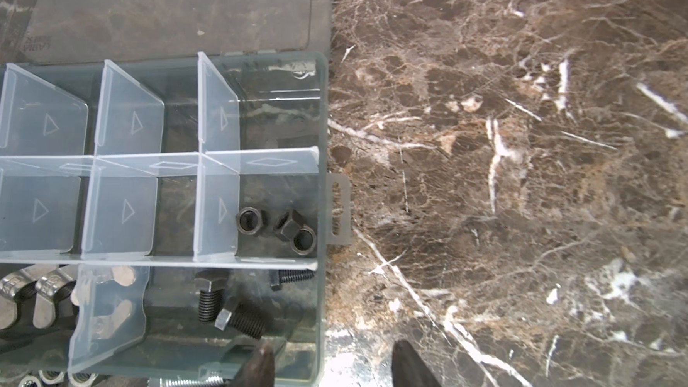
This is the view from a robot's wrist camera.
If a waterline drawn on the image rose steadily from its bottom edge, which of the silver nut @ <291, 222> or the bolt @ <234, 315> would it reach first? The bolt
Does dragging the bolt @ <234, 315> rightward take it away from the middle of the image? No
